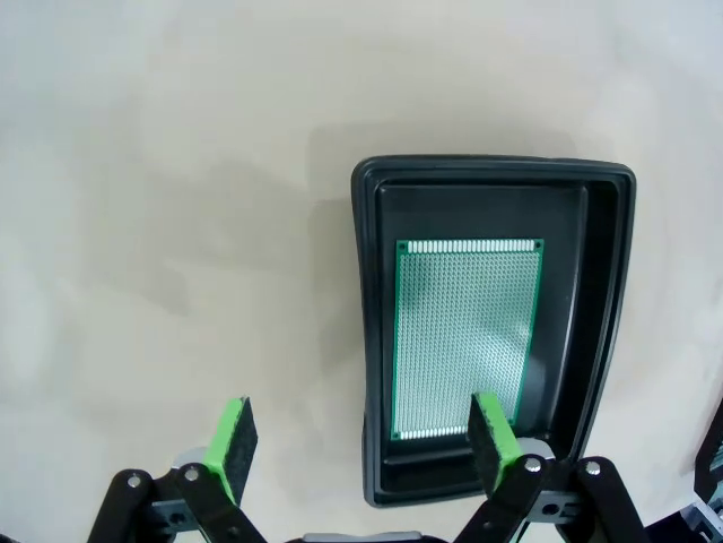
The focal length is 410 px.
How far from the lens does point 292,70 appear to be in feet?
0.55

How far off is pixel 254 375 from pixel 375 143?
0.443 feet

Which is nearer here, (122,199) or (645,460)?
(122,199)

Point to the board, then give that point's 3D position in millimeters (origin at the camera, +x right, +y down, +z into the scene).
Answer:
(465, 337), at (56, 33, 214)

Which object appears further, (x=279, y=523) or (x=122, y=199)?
(x=279, y=523)

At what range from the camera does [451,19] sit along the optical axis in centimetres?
16.7

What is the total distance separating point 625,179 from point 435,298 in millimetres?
116

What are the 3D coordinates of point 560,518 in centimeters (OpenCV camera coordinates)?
(5.4, 6.6, 8.8)

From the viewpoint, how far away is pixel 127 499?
83 mm

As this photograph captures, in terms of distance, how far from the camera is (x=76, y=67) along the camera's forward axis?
15.3 cm

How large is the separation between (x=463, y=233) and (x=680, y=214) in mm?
162

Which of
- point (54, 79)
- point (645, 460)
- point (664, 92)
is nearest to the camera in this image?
point (54, 79)

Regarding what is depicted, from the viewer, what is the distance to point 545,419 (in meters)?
0.24

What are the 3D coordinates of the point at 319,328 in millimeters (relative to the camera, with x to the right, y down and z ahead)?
(-22, 26, 207)

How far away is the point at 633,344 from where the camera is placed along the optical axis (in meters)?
0.23

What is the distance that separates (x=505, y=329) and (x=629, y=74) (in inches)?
6.67

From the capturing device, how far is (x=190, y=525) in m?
0.09

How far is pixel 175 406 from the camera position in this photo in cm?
21.4
